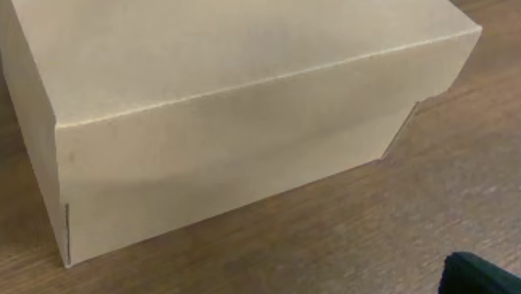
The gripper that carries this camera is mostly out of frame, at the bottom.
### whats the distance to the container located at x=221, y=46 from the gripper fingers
11.8 cm

